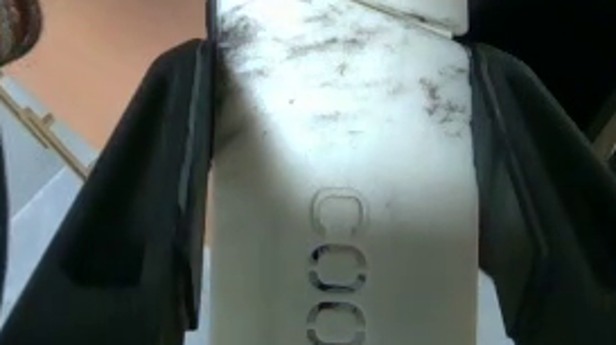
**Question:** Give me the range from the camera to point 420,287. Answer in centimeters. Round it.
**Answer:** Its depth is about 13 centimeters.

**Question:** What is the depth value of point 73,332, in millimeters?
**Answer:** I'd estimate 77 millimeters.

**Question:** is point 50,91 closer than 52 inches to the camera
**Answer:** Yes

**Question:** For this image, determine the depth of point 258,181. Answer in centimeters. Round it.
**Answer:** About 13 centimeters from the camera.

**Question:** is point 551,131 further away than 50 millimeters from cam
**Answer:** Yes

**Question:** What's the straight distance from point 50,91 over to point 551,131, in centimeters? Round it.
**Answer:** Somewhere around 49 centimeters.

